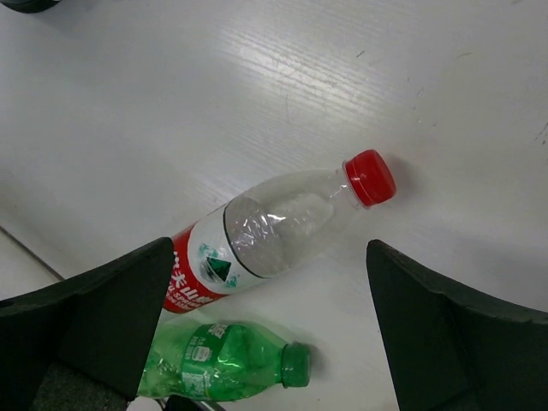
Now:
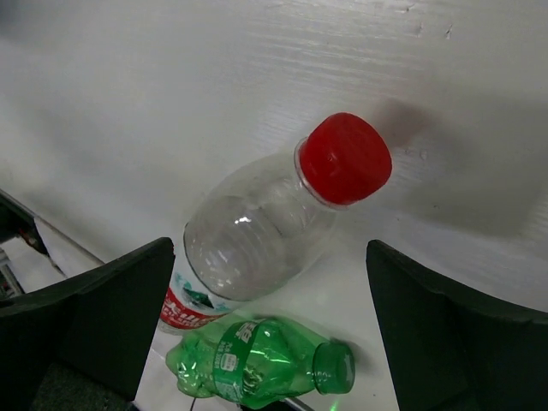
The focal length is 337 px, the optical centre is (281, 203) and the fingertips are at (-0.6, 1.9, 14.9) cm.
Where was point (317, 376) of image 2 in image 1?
[284, 370]
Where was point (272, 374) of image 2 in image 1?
[242, 366]
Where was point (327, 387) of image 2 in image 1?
[290, 381]
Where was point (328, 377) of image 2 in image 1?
[293, 372]
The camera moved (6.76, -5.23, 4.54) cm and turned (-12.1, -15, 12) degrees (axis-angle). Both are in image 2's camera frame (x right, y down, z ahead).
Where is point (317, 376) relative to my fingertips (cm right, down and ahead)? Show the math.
Match in image 1: (284, 370)
Lens distortion: small
With the camera's turn undone = (284, 370) rotated by (12.1, 15, -12) degrees = (398, 281)
Parallax in y = 281 - 376 = -95 px
Pixels from centre = 281 - 203 = 78 px
Depth = (focal length × move down - pixels from centre × move ahead) / parallax = (337 × (-5.23) - 78 × 4.54) / (-95) = (-1762.51 - 354.12) / (-95) = -2116.63 / (-95) = 22.3 cm
Right of the camera = (x - centre x) × depth / focal length = (317 - 281) × 22.3 / 337 = 2.4 cm
Down from the camera = (y - centre y) × depth / focal length = (376 - 203) × 22.3 / 337 = 11.4 cm
From the fingertips = (right, down, depth) - fingertips = (2.4, 11.4, 22.3) - (-0.6, 1.9, 14.9) = (3.0, 9.5, 7.4) cm
Is that point where the fingertips would close? no
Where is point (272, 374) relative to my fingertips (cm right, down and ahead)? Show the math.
Match in image 1: (242, 366)
Lens distortion: small
With the camera's turn undone = (242, 366) rotated by (12.1, 15, -12) degrees = (356, 282)
Parallax in y = 282 - 374 = -92 px
Pixels from centre = 282 - 203 = 79 px
Depth = (focal length × move down - pixels from centre × move ahead) / parallax = (337 × (-5.23) - 79 × 4.54) / (-92) = (-1762.51 - 358.66) / (-92) = -2121.17 / (-92) = 23.1 cm
Right of the camera = (x - centre x) × depth / focal length = (272 - 281) × 23.1 / 337 = -0.6 cm
Down from the camera = (y - centre y) × depth / focal length = (374 - 203) × 23.1 / 337 = 11.7 cm
From the fingertips = (right, down, depth) - fingertips = (-0.6, 11.7, 23.1) - (-0.6, 1.9, 14.9) = (0.0, 9.8, 8.2) cm
Is that point where the fingertips would close? no
